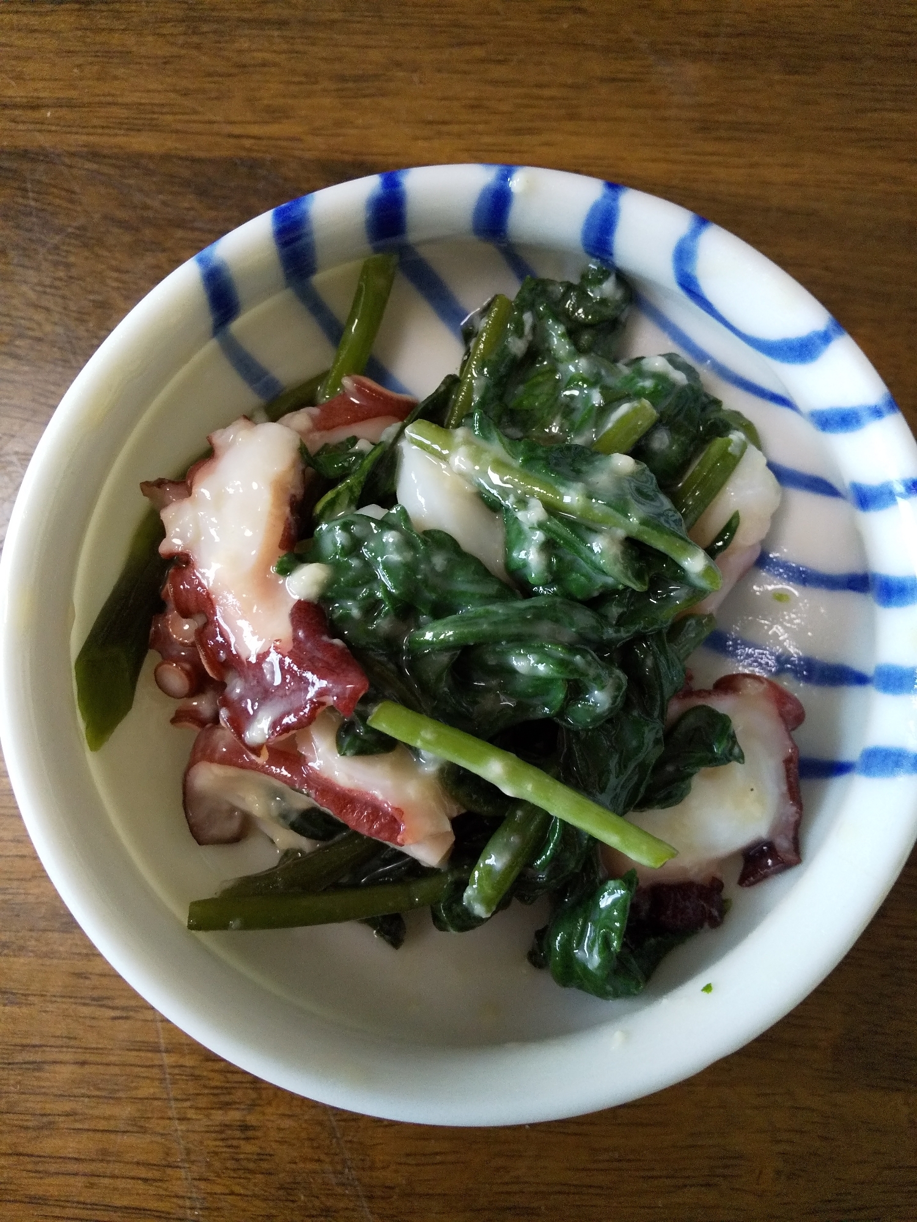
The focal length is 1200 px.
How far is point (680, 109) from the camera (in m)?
0.173
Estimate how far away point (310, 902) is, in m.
0.152
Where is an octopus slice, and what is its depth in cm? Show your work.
Position in the image: (244, 594)
Opposite edges: (220, 430), (261, 743)
Size in pixels = sqrt((261 - 220)^2 + (743 - 430)^2) = 316 px
Actual size ≈ 3.9 cm
Depth = focal length * actual size / size in pixels = 1200 * 3.9 / 316 = 14.8 cm
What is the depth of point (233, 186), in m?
0.172
